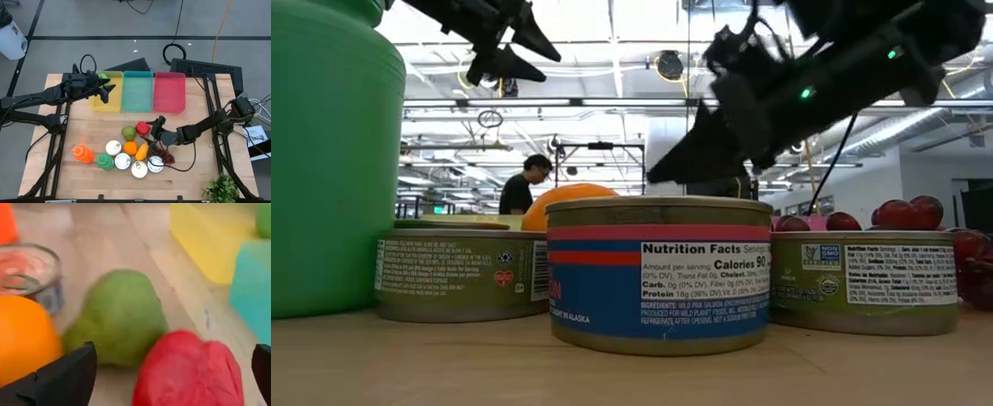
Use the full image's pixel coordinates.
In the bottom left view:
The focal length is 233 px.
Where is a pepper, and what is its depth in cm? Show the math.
Position in the image: (187, 381)
Opposite edges: (136, 385), (241, 385)
Span in pixels = 241 − 136 = 105 px
Actual span ≈ 6.5 cm
Depth = focal length × actual span / span in pixels = 233 × 6.5 / 105 = 14.4 cm
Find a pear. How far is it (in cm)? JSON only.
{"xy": [121, 315], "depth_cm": 16.7}
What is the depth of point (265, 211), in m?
0.396
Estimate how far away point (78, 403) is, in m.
0.085
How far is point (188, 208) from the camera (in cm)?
32.1
